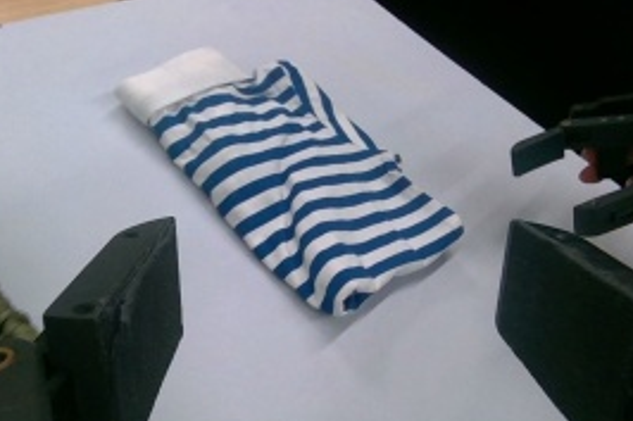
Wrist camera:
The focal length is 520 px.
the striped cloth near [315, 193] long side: 21.4 cm
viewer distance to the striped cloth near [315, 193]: 34.2 cm
